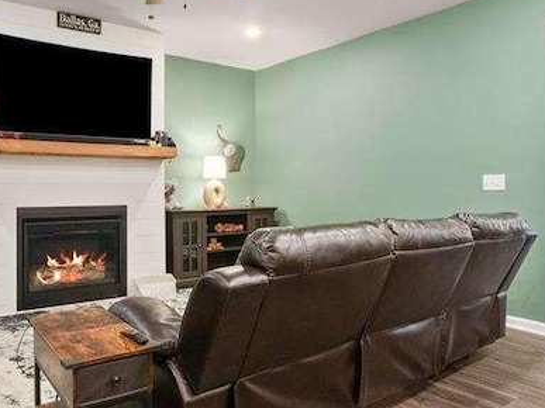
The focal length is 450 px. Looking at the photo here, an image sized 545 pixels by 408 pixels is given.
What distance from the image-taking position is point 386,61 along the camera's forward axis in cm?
465

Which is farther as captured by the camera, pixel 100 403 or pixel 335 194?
pixel 335 194

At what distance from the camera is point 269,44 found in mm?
5105

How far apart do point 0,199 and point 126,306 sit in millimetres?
2571

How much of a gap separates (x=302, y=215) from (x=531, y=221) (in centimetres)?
264

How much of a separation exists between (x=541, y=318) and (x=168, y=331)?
10.4ft

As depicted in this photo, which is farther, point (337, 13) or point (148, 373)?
point (337, 13)

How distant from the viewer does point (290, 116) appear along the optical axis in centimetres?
580

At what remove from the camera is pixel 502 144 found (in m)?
3.81

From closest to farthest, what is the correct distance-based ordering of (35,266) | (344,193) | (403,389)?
(403,389)
(35,266)
(344,193)

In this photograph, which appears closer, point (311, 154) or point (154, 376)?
point (154, 376)

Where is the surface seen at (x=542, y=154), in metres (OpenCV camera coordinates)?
(2.06, -0.39, 3.58)

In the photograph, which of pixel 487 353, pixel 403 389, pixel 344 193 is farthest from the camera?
pixel 344 193

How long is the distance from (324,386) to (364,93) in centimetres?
361

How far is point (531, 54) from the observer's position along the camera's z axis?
11.8 ft

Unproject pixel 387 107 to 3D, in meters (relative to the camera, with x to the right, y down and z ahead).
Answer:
(1.18, -1.00, 4.67)

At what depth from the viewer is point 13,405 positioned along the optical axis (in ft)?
7.37

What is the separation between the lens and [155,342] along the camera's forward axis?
61.8 inches

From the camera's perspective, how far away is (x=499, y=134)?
12.6ft

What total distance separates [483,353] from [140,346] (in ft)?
8.50

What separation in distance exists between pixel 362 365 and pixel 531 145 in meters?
2.52

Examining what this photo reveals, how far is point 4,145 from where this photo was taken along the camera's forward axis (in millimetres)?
3561

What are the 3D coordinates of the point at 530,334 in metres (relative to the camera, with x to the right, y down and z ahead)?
(1.97, 1.00, 3.64)
